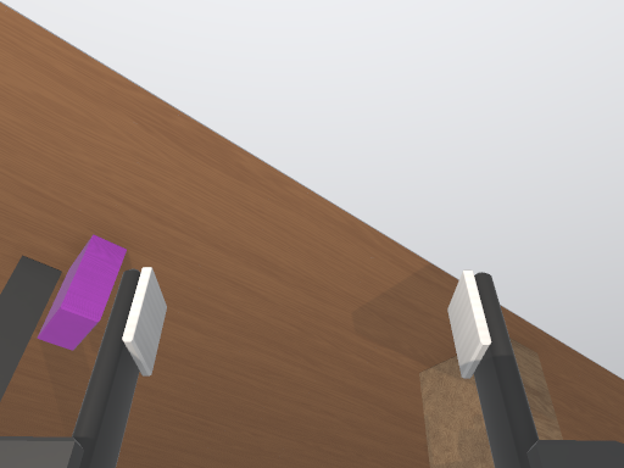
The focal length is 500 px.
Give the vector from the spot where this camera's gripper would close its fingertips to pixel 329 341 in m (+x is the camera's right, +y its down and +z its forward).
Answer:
(0.060, 0.351, 1.566)

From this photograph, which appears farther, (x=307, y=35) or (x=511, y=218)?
(x=511, y=218)

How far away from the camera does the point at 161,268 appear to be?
55.72 inches

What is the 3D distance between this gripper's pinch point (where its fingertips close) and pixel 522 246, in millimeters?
177

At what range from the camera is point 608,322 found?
0.982 ft

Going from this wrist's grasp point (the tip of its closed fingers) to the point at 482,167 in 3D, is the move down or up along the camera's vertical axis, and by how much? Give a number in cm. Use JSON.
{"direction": "up", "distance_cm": 4.1}

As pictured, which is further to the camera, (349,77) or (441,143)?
(441,143)

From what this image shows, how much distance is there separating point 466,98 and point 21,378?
7.385ft

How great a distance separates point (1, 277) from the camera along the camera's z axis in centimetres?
147.6

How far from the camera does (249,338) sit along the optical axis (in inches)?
66.18

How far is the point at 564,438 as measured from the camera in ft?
7.27

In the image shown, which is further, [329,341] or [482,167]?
[329,341]

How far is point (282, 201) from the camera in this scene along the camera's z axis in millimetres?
1201

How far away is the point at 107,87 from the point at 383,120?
931 mm

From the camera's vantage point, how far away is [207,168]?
1133 mm

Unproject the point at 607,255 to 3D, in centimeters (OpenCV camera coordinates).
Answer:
(15.1, 1.1, 25.4)

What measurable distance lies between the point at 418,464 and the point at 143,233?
1982 millimetres

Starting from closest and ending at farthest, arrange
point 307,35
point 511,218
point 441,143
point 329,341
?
point 307,35, point 441,143, point 511,218, point 329,341

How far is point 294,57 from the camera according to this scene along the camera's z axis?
18.1cm

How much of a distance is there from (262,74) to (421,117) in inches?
2.53

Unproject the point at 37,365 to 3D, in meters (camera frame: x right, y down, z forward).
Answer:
(-1.042, 0.497, 1.888)

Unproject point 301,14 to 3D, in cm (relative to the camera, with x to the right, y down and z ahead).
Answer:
(-0.4, -7.5, 16.9)

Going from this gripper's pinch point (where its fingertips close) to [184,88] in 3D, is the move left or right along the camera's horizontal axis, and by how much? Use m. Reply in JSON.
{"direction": "left", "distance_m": 0.048}

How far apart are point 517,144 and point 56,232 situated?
1345 millimetres

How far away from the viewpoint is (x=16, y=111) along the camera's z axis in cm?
103.7

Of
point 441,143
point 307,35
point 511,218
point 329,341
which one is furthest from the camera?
point 329,341

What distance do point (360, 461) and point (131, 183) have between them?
6.533ft
